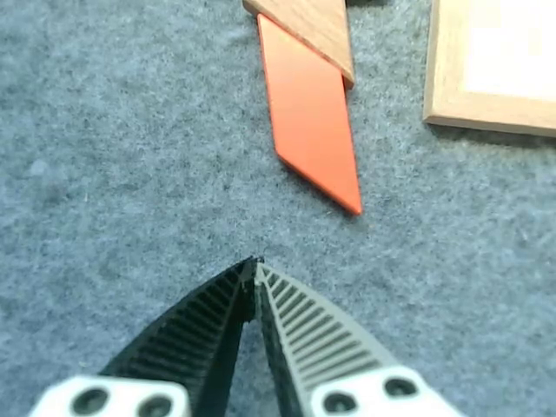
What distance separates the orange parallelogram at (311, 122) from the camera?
12.8 centimetres.
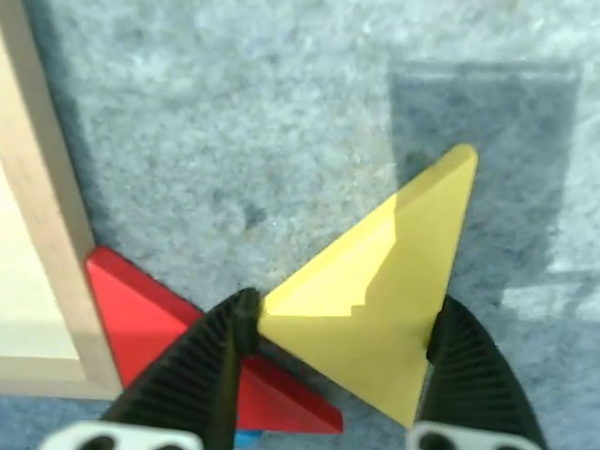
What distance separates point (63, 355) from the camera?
12.4 centimetres.
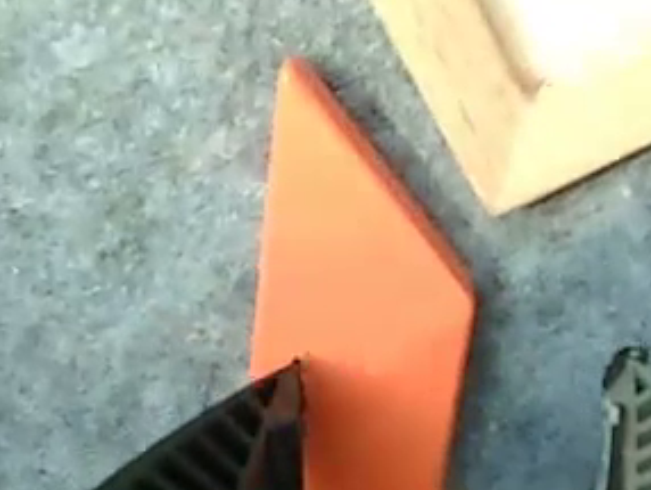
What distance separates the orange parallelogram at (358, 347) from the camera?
12.5 centimetres.
